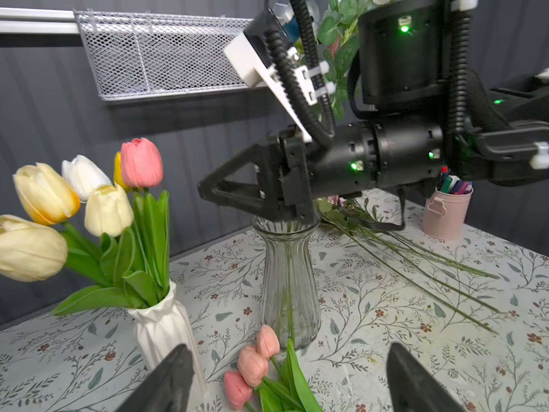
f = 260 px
In gripper-forward terms, how far away is the white vase from the tips?
(A) 30 millimetres (B) 65 millimetres (C) 14 millimetres (D) 141 millimetres
=> D
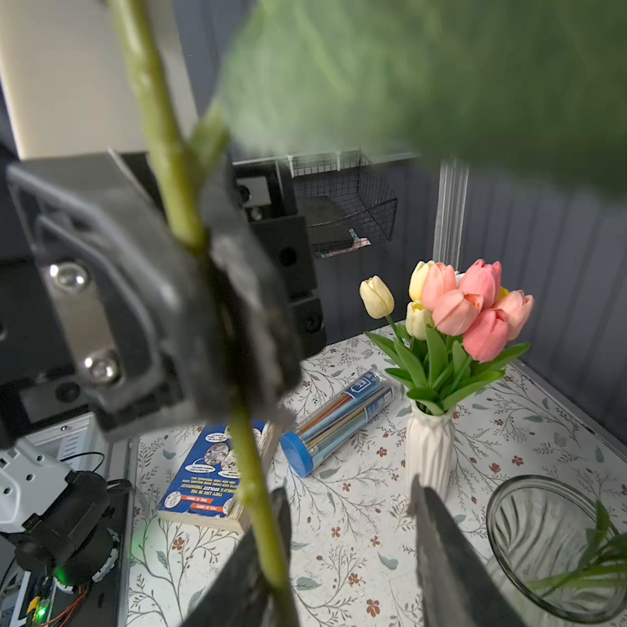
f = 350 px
In gripper-forward terms, how far away is the coral-pink tulip at column 457, row 308 from the tips?
(A) 47 millimetres (B) 201 millimetres (C) 97 millimetres
=> B
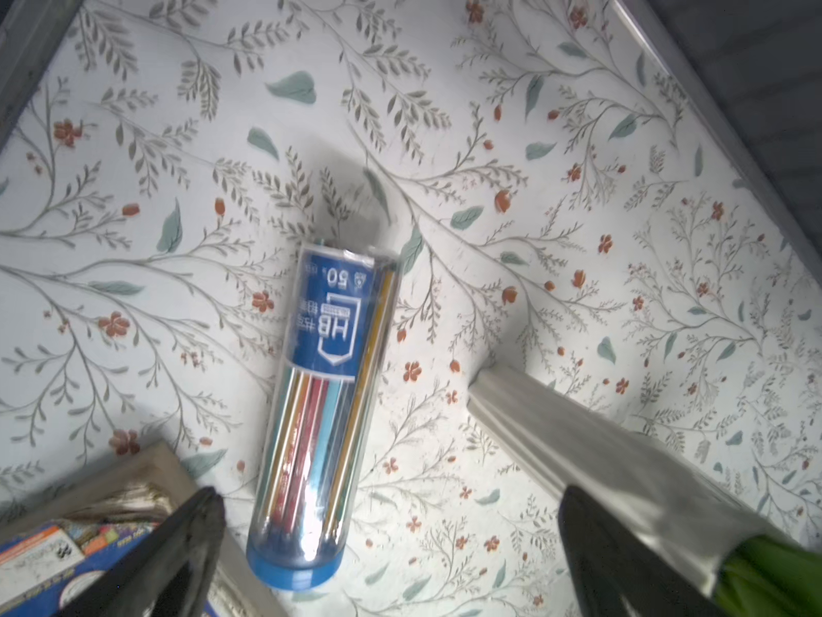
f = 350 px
In gripper-forward terms, how far away is the blue plastic lid from the tips?
(A) 53 millimetres (B) 114 millimetres
=> A
